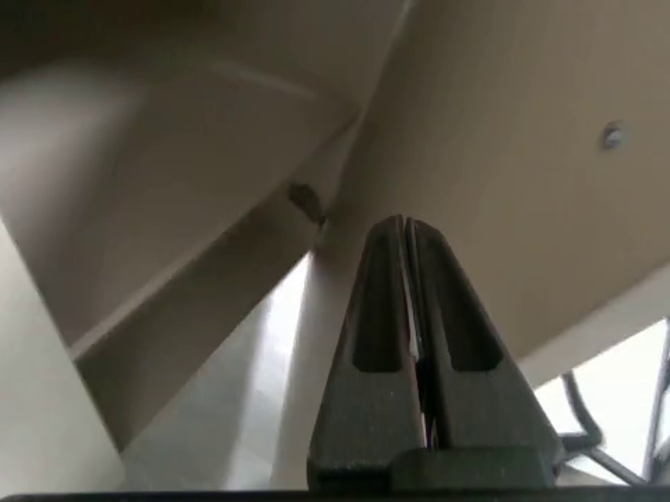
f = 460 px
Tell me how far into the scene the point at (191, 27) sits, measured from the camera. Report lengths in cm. roughly 50.3 cm
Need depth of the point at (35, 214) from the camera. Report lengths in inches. roughly 13.1 in
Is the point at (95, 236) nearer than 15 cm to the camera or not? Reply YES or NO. NO
